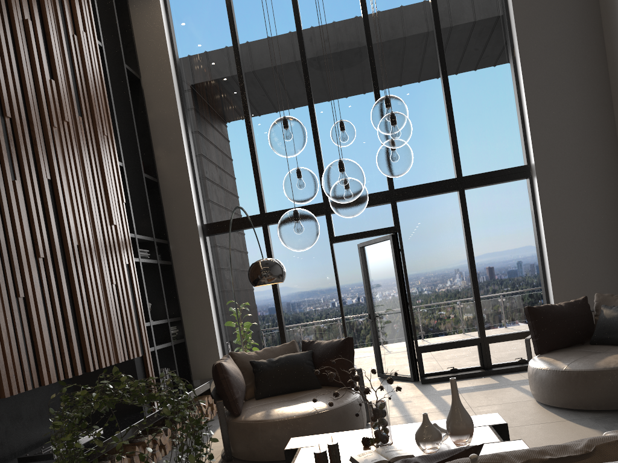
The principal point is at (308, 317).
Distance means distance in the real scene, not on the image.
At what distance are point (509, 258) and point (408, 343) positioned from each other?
167 centimetres

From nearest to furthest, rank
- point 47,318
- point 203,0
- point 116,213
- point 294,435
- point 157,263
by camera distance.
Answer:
point 47,318 < point 294,435 < point 116,213 < point 157,263 < point 203,0

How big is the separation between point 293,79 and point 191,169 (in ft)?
5.86

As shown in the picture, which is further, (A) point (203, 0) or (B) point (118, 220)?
(A) point (203, 0)

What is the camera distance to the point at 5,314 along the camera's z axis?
356 cm

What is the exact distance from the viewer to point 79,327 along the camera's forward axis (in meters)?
4.40

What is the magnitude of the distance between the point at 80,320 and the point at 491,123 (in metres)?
5.37

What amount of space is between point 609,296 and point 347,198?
386 cm

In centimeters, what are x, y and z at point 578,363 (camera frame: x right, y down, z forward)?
(234, 40, 459)

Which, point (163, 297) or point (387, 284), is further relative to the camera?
point (387, 284)

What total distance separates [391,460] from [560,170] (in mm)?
4970

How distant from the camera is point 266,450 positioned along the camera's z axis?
443cm

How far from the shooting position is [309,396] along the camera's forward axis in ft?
16.3

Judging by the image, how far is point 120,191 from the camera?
5517 mm

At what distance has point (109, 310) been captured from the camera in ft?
16.1

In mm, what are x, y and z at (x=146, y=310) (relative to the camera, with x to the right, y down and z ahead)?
(-1876, -84, 6092)

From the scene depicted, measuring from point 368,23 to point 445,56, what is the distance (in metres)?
1.05

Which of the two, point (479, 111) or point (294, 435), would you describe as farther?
point (479, 111)

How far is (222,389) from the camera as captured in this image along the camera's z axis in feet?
15.3

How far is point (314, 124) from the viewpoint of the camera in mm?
6845

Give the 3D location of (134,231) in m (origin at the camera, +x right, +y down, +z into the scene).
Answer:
(-2.00, -0.98, 6.05)

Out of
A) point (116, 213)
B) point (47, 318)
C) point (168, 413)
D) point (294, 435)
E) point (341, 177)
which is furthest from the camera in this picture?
point (116, 213)

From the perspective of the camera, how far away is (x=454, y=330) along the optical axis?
271 inches
